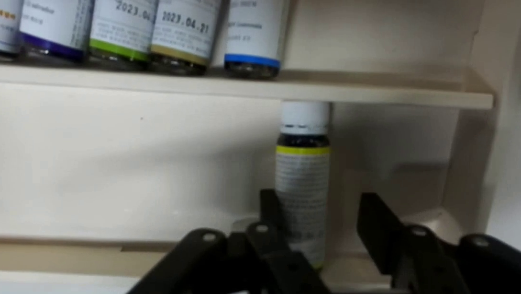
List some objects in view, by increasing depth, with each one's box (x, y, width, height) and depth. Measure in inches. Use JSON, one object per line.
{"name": "small labeled glass bottle", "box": [20, 0, 74, 64], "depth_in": 5.4}
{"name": "small labeled glass bottle", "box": [151, 0, 71, 75], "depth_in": 5.4}
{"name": "small labeled glass bottle", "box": [89, 0, 69, 70], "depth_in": 5.4}
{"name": "small labeled glass bottle", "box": [224, 0, 66, 79], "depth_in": 5.4}
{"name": "small labeled glass bottle", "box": [275, 101, 55, 169], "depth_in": 5.9}

